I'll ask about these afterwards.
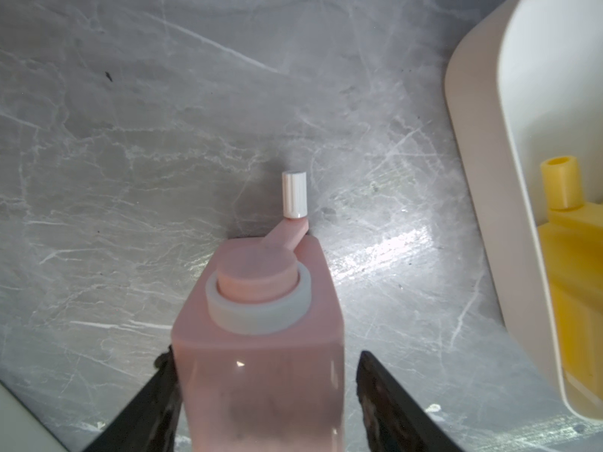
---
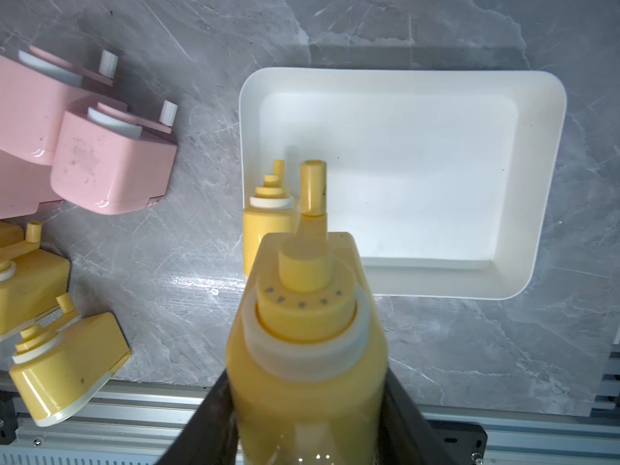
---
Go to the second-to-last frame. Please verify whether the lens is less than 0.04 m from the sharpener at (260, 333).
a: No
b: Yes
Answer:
a
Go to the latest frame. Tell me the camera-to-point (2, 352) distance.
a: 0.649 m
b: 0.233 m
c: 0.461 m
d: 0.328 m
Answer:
d
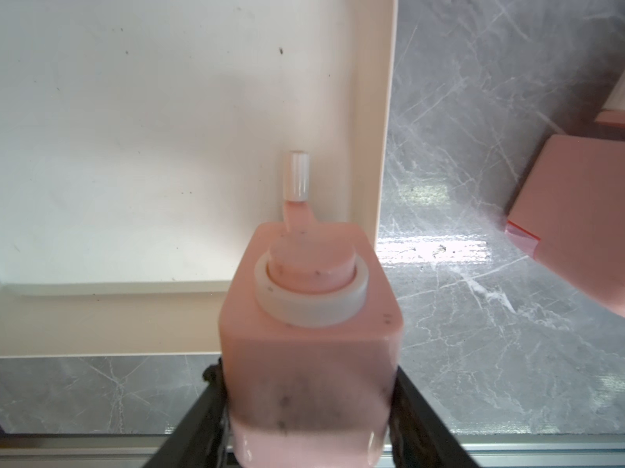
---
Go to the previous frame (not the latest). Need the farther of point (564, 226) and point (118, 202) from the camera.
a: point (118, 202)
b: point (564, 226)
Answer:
b
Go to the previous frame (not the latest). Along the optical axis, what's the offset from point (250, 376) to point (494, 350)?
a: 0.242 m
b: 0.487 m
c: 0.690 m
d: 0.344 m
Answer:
a
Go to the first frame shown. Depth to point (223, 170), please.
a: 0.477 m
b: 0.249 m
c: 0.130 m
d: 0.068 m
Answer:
c
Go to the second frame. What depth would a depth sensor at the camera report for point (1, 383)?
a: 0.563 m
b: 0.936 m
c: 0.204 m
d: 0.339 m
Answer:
d
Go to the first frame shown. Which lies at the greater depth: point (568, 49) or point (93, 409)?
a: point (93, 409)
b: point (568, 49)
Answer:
a
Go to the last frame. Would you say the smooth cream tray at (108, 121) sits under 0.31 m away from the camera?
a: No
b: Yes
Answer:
b
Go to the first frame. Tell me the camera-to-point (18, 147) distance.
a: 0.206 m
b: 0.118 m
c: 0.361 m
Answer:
b
